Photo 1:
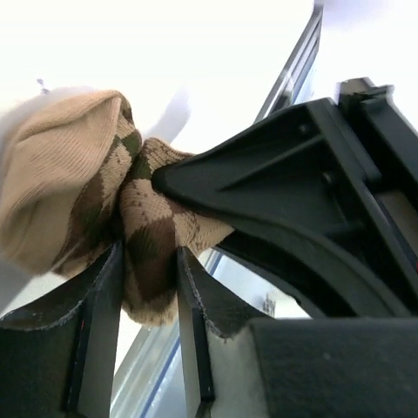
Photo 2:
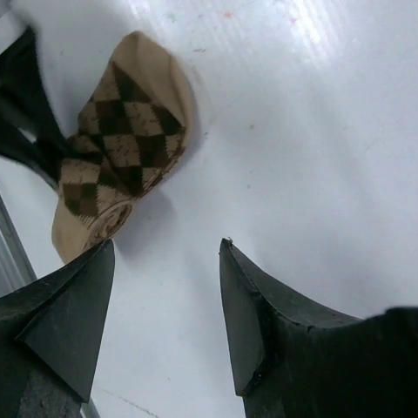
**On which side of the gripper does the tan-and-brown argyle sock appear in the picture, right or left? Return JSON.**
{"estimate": "left"}

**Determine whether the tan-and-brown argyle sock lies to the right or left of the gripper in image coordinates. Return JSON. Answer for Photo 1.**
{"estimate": "left"}

